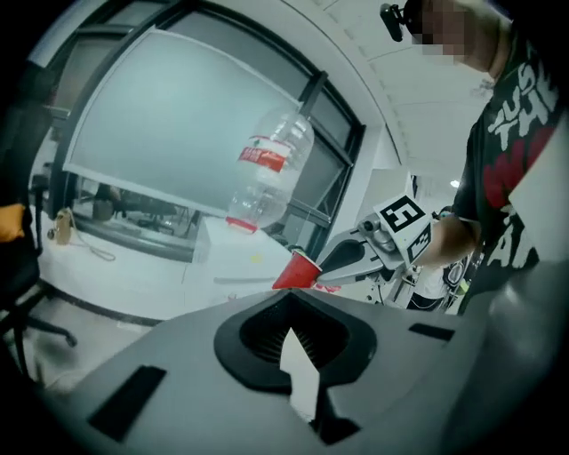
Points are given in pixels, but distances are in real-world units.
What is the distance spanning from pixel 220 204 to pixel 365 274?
3.327 ft

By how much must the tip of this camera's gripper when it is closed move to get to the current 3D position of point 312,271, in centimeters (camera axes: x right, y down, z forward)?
(3.4, 2.0, 8.9)

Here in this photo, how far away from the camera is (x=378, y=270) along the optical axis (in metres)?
0.17

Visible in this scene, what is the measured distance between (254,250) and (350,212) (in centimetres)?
132.1

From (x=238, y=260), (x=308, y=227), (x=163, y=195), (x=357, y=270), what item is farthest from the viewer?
(x=308, y=227)

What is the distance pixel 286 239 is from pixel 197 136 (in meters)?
1.28

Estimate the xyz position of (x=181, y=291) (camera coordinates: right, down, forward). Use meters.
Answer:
(-0.631, 0.413, 0.648)

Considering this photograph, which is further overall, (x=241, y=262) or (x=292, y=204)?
(x=292, y=204)

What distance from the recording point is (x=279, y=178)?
0.41m

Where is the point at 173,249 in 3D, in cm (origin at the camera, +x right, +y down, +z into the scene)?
(-80.8, 18.0, 80.1)

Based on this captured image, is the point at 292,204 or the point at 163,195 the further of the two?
the point at 292,204

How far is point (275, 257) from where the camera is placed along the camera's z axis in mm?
442

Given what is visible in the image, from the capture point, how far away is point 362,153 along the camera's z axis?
4.691 feet

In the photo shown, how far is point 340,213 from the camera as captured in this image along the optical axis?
58.77 inches

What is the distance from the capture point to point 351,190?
4.768 feet

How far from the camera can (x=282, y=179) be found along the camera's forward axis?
0.42 meters

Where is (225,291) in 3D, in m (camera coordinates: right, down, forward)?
(-0.190, 0.215, 0.379)

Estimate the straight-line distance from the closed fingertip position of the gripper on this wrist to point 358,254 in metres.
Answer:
0.14

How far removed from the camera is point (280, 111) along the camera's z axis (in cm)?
39.9

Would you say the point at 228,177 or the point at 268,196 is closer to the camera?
the point at 268,196

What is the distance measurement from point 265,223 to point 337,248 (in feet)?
1.01

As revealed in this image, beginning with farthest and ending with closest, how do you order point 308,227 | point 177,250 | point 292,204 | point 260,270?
point 308,227 → point 292,204 → point 177,250 → point 260,270

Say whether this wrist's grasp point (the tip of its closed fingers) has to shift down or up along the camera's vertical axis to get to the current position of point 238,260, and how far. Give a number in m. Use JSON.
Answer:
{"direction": "down", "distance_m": 0.051}

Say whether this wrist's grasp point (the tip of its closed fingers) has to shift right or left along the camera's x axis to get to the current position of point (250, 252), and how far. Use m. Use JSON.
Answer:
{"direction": "left", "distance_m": 0.111}

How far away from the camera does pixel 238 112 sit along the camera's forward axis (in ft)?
2.62

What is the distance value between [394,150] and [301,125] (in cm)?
217.5

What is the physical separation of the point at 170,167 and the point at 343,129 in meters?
1.91
